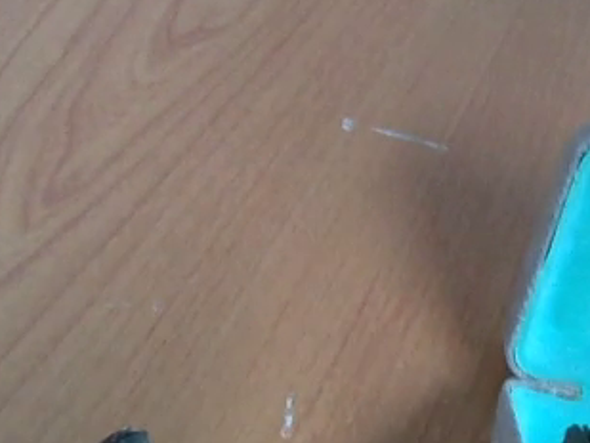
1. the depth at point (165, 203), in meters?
About 0.210 m.
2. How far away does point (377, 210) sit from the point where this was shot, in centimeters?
About 21.3 cm.
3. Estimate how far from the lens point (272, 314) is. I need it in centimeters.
About 19.7 cm.
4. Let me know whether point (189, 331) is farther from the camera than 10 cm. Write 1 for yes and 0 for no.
1
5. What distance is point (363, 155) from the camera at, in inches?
About 8.7 in.
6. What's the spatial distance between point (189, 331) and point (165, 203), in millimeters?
About 38 mm.
